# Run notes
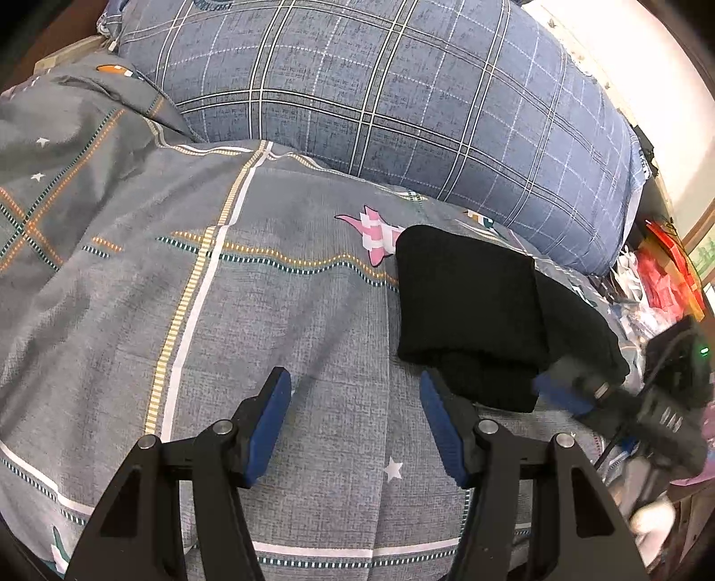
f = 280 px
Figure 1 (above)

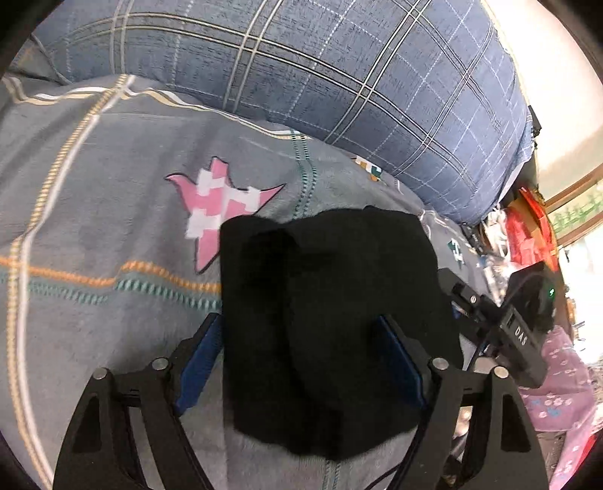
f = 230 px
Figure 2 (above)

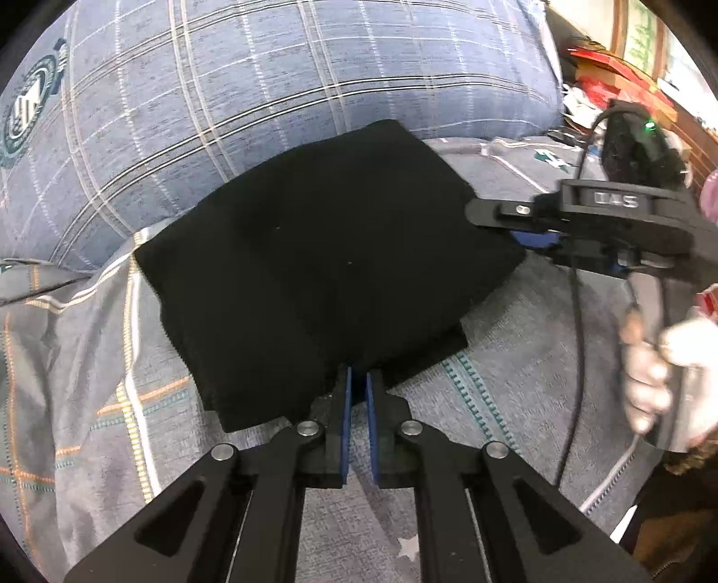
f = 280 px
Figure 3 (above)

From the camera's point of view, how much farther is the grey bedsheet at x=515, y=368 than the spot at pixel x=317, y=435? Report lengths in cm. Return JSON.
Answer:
{"estimate_cm": 6.4}
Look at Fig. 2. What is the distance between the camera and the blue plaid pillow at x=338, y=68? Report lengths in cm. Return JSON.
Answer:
{"estimate_cm": 20.5}
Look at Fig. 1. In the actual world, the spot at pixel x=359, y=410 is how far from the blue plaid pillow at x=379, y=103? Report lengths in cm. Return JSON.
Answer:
{"estimate_cm": 35.9}
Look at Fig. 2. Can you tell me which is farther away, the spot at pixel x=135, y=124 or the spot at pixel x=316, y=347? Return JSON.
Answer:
{"estimate": "spot at pixel x=135, y=124"}
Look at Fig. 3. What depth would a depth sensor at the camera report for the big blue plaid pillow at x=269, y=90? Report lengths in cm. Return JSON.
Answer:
{"estimate_cm": 23.1}
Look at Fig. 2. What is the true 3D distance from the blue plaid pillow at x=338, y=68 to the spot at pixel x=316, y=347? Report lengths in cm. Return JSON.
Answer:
{"estimate_cm": 28.2}
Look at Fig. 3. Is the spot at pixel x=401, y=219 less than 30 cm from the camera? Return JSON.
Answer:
{"estimate": true}
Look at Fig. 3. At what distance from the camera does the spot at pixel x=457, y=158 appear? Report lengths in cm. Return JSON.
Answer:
{"estimate_cm": 30.5}
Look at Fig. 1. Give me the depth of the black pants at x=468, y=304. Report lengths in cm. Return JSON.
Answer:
{"estimate_cm": 19.1}
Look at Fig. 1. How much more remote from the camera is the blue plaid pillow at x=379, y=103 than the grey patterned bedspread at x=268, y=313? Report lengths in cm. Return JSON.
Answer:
{"estimate_cm": 13.5}
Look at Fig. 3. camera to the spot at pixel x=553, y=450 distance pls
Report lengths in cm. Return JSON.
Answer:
{"estimate_cm": 11.2}
